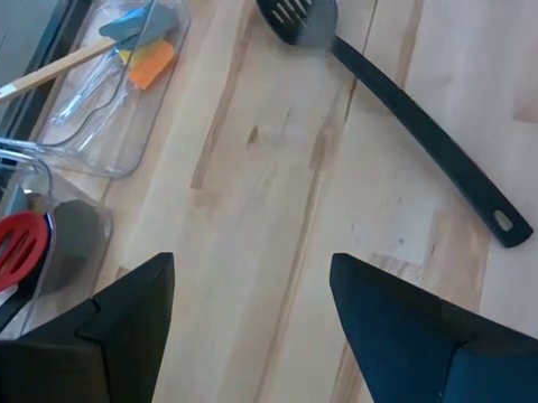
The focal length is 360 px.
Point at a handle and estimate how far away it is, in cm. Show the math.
Position in the image: (504, 222)
Edge pixels: (343, 40), (523, 242)
Size in the image = √((523 - 343)² + (242 - 40)²) = 271 px
Real size ≈ 22.9 cm
Distance = focal length × real size / size in the image = 360 × 22.9 / 271 = 30.4 cm
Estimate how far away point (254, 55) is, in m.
0.389
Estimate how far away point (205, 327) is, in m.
0.322
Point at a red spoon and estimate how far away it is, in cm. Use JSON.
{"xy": [5, 256], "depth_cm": 33.2}
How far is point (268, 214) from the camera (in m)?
0.336
